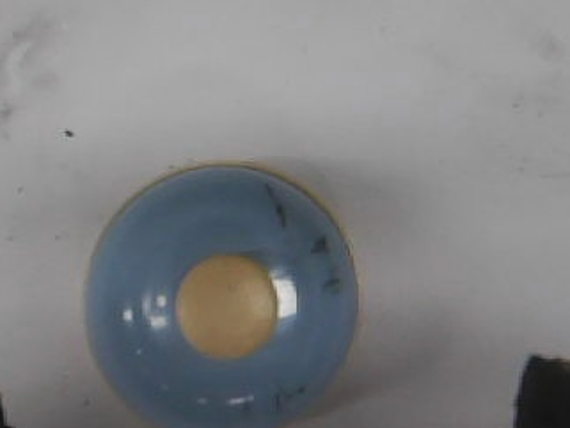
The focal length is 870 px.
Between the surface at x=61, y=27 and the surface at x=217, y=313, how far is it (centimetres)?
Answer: roughly 8.7cm
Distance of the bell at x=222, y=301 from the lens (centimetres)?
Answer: It's 16.6cm away.
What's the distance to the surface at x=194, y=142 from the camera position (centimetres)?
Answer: The camera is 20.8cm from the surface at x=194, y=142.
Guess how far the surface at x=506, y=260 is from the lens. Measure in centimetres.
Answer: It's roughly 21.2cm from the lens.
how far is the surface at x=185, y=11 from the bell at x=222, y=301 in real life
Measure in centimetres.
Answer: ~8.1cm
